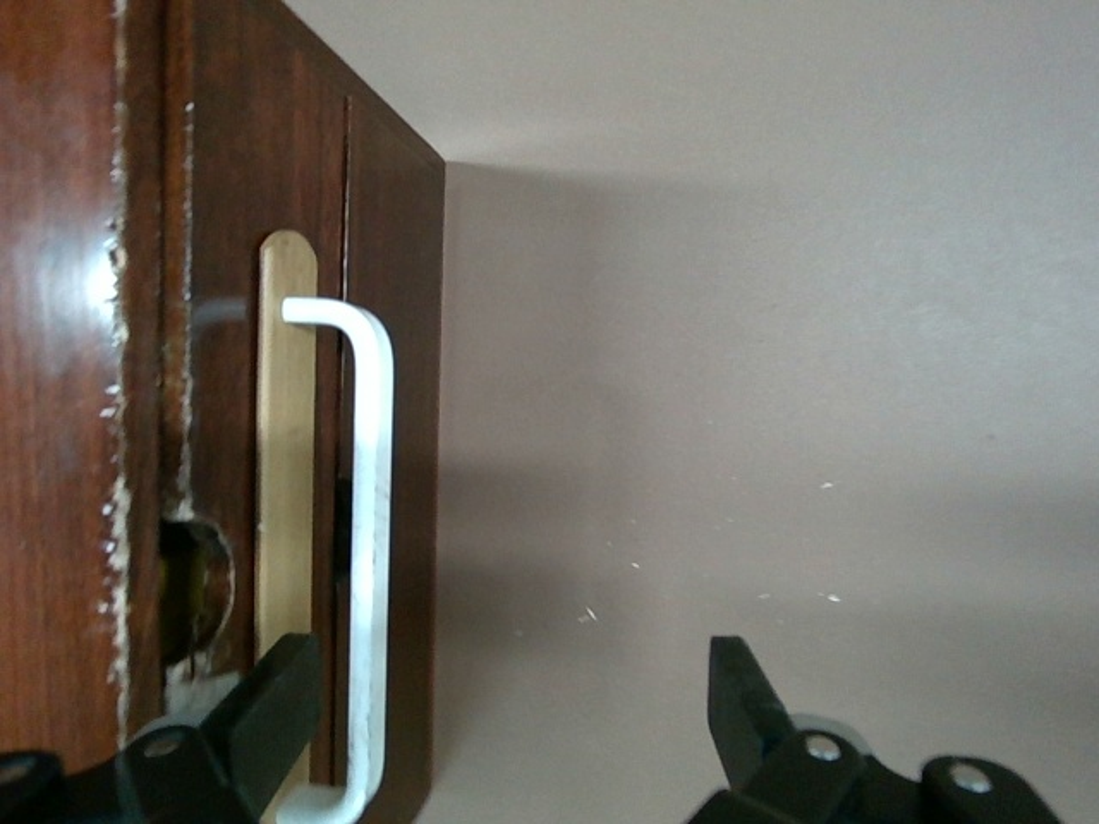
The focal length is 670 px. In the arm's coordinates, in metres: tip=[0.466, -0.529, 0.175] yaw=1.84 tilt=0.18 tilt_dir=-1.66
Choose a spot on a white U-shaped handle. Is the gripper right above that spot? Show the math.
White U-shaped handle: pixel (318, 797)
Where the gripper would land: (595, 531)
Error right in the picture ≈ -0.070 m
Error up in the picture ≈ -0.055 m
Picture right, in the arm's axes = (cos(yaw), sin(yaw)) = (cos(1.84), sin(1.84)) = (-0.266, 0.964)
Picture up, in the arm's axes = (-sin(yaw), cos(yaw)) = (-0.964, -0.266)
Move = error right × picture right + error up × picture up = -0.070 × (-0.266, 0.964) + (-0.055) × (-0.964, -0.266) = (0.072, -0.053) m
Target = tip + move = (0.466, -0.529) + (0.072, -0.053) = (0.538, -0.582) m
Distance to move = √(0.072² + (-0.053)²) = 0.089 m
Lined up (within 0.02 m)? 0.089 ≥ 0.02, so no
